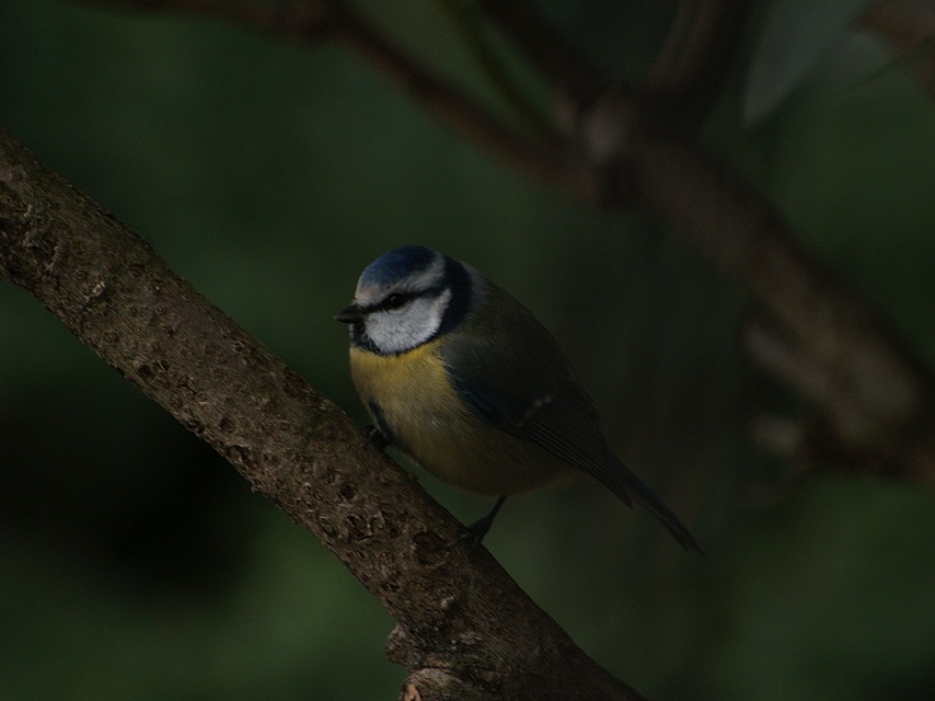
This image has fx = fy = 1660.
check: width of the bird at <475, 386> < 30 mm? No
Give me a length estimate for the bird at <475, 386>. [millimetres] ~103 mm
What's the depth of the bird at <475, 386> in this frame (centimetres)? ~38.9 cm
